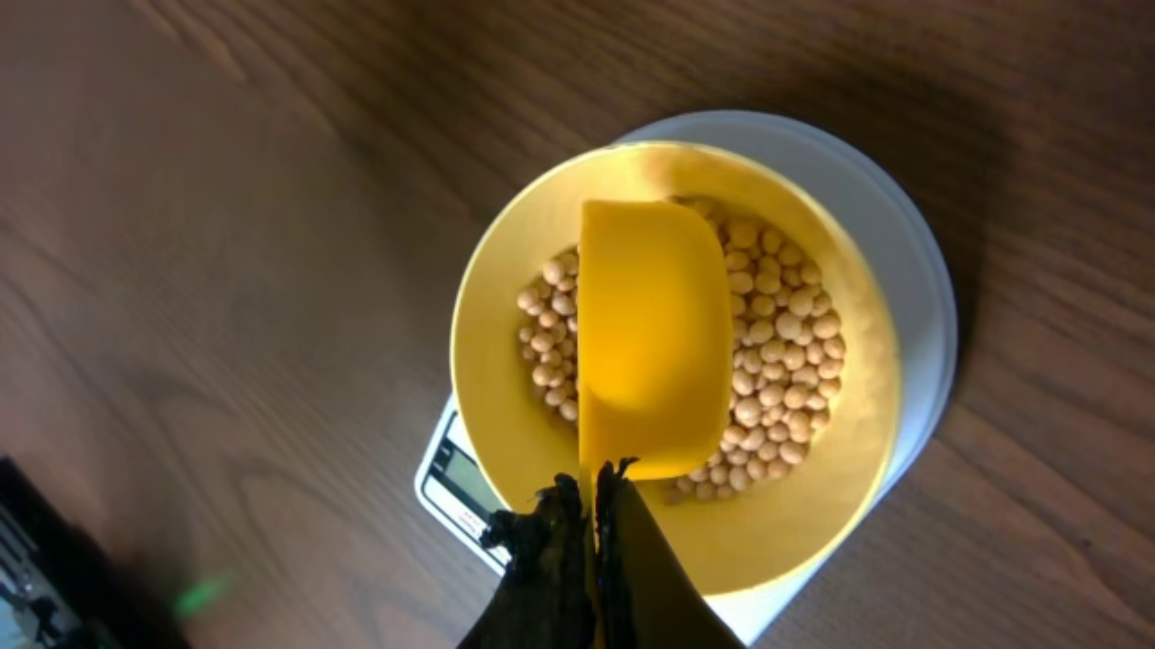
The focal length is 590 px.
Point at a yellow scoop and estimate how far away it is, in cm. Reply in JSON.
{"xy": [656, 289], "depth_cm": 11.9}
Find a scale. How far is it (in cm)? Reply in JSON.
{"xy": [823, 164], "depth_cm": 16.7}
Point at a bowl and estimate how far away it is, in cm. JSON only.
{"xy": [748, 539], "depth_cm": 16.1}
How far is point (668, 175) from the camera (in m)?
0.159
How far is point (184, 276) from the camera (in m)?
0.352
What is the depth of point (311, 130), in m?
0.296
